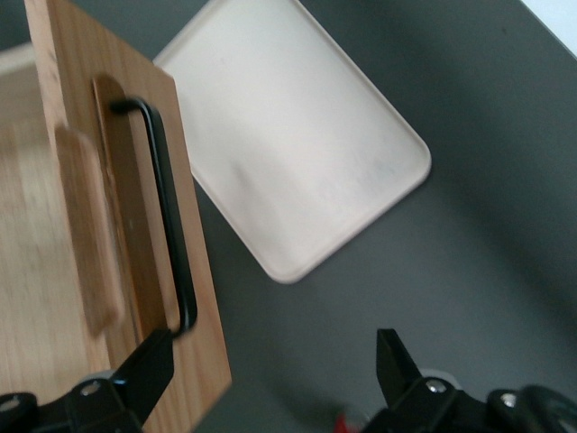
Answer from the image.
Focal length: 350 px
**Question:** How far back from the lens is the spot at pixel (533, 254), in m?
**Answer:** The depth is 0.421m.

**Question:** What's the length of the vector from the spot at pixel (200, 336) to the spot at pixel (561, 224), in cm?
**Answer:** ~42.9cm

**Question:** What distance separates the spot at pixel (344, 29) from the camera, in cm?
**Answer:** 46.2cm or so.

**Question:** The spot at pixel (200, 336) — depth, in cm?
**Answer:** Its depth is about 24.2cm.

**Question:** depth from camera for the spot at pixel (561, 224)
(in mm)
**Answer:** It's about 413mm away.

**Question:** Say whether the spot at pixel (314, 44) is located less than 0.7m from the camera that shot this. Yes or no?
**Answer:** Yes.

